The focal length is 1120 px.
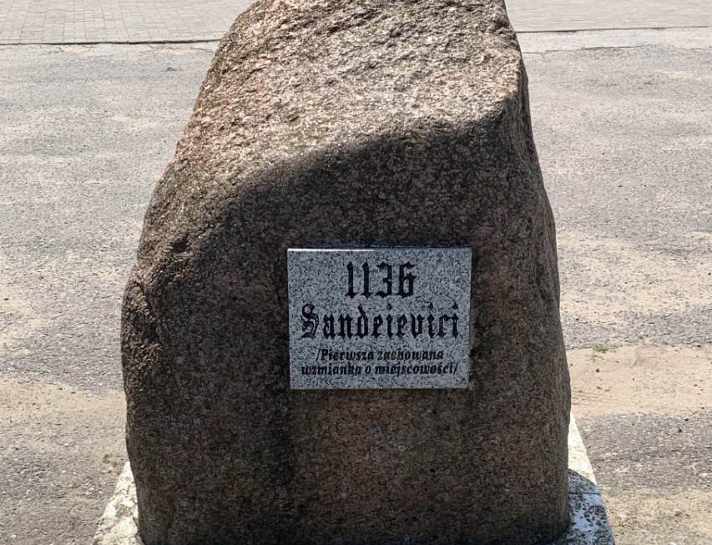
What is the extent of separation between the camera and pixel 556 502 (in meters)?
2.95

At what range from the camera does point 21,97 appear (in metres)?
9.95

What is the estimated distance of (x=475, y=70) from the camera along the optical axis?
2785 mm

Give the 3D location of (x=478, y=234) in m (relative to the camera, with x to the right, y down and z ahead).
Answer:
(0.29, -0.09, 2.68)

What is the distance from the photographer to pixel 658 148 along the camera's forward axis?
8.29m

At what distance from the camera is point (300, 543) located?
9.62 feet

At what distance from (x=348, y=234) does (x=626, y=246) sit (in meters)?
4.03

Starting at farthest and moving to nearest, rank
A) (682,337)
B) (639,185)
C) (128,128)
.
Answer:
(128,128)
(639,185)
(682,337)

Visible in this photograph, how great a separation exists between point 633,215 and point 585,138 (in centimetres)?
184

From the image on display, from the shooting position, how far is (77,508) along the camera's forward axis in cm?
389

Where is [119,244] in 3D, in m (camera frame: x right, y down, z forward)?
(-1.37, -0.16, 6.45)

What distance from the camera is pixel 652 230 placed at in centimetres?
664

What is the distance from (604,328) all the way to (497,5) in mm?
2693

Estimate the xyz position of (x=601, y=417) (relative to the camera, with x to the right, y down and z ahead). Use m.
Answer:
(1.00, 0.59, 4.53)

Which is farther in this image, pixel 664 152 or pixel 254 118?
pixel 664 152

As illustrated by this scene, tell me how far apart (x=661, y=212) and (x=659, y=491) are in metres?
3.26

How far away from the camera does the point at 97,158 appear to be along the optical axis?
26.7ft

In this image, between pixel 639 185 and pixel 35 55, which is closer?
pixel 639 185

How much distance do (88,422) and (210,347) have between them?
193cm

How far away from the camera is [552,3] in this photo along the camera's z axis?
15370 millimetres

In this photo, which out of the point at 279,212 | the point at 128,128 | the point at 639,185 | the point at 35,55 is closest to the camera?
the point at 279,212

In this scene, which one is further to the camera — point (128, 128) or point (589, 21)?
point (589, 21)

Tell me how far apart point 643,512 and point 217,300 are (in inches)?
75.7
